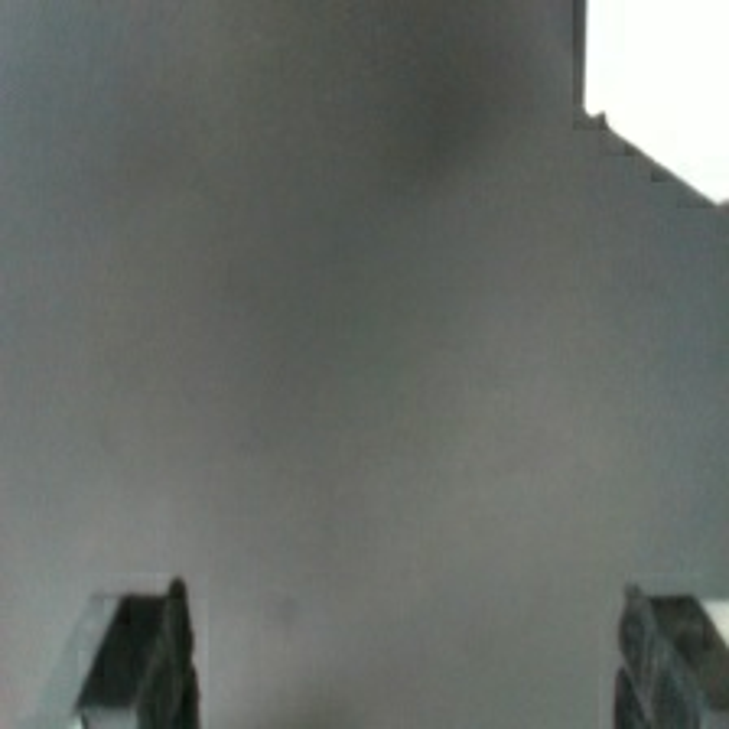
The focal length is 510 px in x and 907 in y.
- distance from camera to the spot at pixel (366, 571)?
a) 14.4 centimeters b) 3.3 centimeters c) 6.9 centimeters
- a
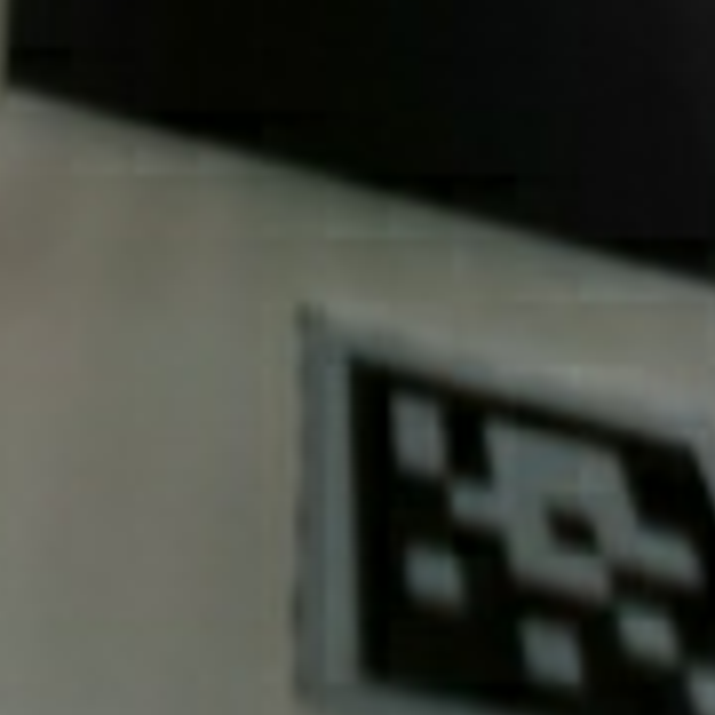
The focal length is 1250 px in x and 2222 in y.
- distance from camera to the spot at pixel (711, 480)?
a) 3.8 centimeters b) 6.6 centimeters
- b
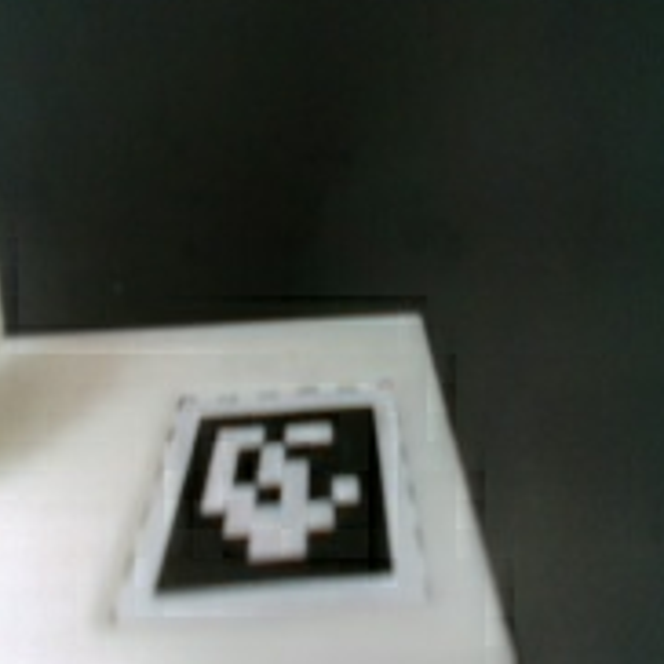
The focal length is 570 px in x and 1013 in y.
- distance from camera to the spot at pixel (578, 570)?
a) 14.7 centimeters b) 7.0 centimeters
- a
